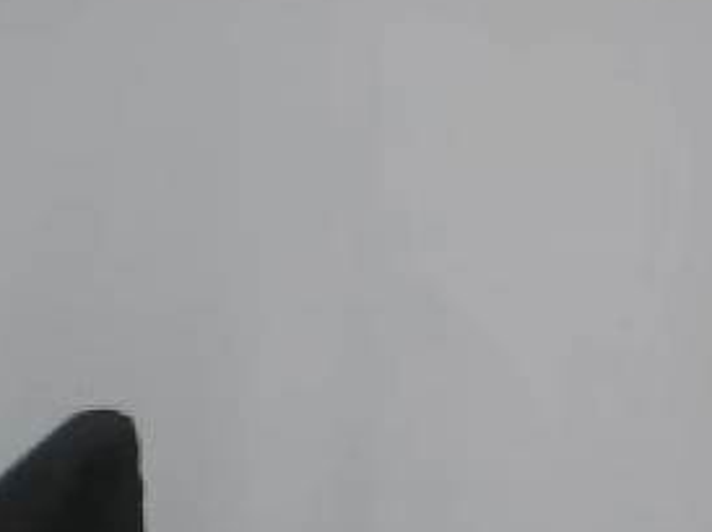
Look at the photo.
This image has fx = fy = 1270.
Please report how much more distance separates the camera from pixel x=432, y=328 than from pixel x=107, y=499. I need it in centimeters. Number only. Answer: 29.7
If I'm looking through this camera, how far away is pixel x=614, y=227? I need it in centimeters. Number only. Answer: 43.3
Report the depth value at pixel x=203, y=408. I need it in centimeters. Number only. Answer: 39.6
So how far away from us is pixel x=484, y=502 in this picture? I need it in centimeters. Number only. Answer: 37.9
